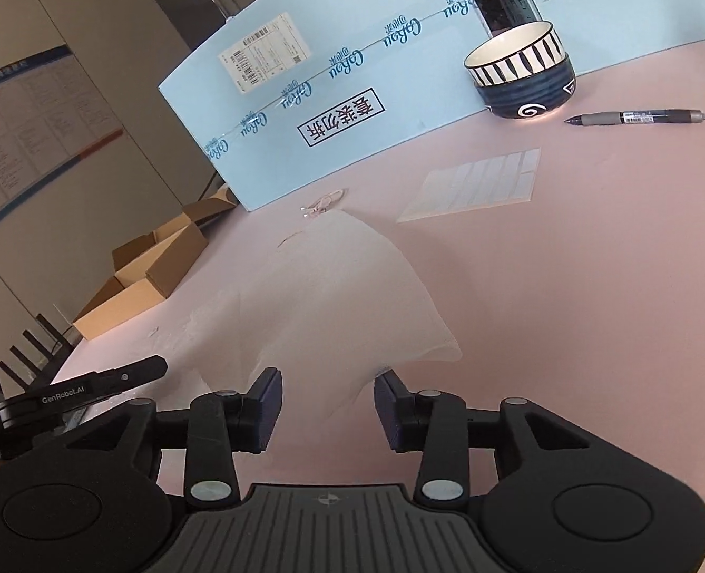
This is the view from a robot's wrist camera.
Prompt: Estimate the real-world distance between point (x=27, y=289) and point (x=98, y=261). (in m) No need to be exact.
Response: approx. 0.44 m

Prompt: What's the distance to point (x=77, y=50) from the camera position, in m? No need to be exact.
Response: approx. 1.69 m

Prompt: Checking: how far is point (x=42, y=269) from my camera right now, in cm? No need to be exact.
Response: approx. 139 cm

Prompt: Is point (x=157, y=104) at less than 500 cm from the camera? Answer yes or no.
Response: yes

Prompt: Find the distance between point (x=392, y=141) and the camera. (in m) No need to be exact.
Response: approx. 0.52 m

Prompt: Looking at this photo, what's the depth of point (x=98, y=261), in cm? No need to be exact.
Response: approx. 168 cm

